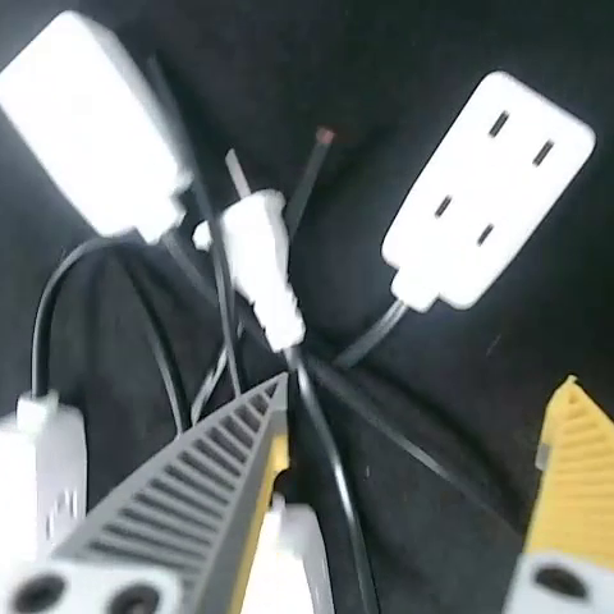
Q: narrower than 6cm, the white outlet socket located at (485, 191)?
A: yes
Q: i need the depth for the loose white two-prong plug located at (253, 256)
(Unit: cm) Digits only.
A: 15.0
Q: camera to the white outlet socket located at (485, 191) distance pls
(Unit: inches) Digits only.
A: 5.3
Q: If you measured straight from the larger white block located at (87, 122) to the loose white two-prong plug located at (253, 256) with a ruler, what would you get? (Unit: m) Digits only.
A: 0.053
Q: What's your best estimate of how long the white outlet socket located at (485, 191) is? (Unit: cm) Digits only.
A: 5.7
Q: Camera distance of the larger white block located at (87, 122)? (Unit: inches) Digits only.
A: 5.7
